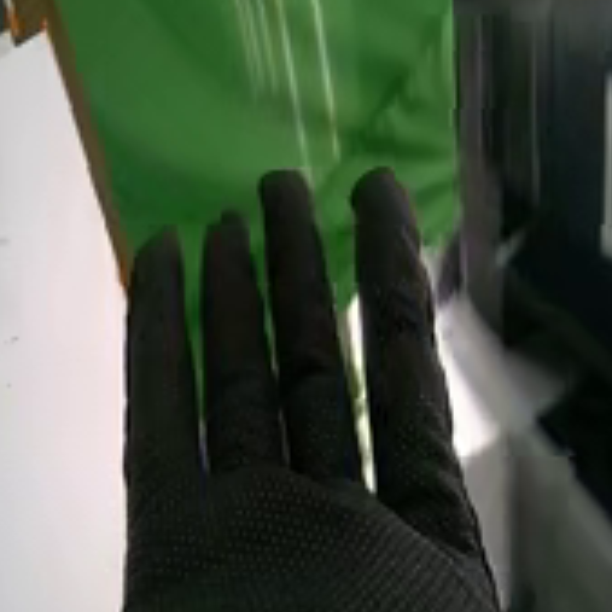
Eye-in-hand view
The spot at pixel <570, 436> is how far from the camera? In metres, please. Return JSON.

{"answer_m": 2.94}

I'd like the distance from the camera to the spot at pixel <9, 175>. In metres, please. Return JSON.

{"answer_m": 0.26}

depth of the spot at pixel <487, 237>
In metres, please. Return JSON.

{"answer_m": 3.18}

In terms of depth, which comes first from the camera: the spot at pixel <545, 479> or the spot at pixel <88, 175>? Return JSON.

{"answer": "spot at pixel <88, 175>"}

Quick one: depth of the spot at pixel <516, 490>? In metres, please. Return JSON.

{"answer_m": 3.24}

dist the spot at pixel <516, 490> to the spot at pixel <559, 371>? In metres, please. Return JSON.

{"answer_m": 0.60}

